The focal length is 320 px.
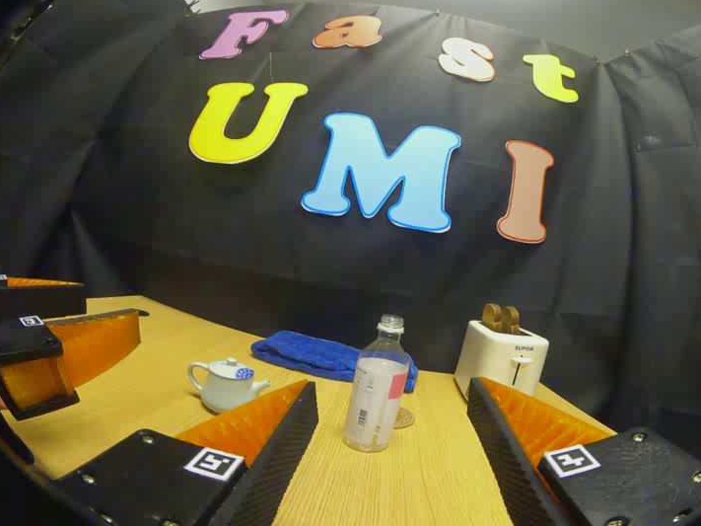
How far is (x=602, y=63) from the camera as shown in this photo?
2.418 ft

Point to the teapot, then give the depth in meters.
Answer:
(228, 384), 0.326 meters

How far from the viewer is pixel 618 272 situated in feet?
2.137

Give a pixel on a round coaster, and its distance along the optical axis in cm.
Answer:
(404, 419), 40.2 cm

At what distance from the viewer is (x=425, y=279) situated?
70.1cm

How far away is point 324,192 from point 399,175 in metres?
0.187

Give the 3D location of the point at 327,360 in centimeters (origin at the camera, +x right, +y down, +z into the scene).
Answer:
(-4.7, 21.2, 57.2)

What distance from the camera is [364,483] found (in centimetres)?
24.7

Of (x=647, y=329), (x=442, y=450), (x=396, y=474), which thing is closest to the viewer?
(x=396, y=474)

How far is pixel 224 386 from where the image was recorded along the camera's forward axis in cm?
32.6

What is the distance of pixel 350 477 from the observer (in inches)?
10.08

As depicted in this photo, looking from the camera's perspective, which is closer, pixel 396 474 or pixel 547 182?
pixel 396 474

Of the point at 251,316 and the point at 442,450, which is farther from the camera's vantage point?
the point at 251,316

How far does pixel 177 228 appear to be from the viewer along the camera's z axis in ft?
2.437

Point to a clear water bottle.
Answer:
(377, 385)

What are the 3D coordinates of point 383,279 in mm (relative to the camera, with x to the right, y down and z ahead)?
(73, 44, 705)

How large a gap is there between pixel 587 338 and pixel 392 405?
2.233ft

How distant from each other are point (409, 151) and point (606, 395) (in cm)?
99.1

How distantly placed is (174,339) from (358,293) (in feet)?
1.399

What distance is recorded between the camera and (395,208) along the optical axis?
709 mm
